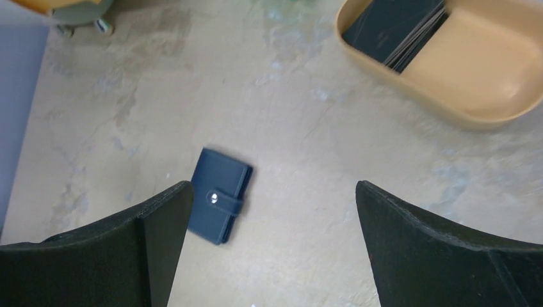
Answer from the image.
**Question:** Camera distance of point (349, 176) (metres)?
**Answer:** 0.297

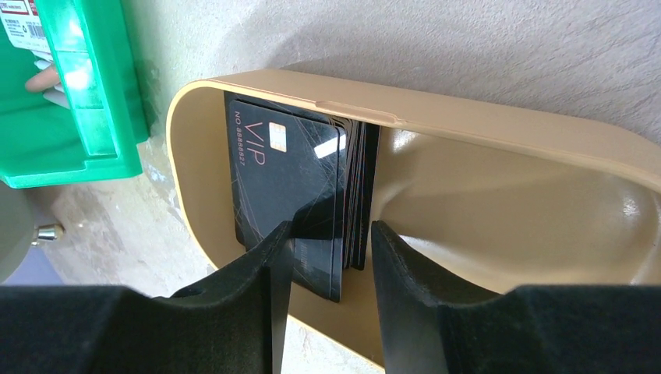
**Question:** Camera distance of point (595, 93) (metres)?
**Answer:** 0.097

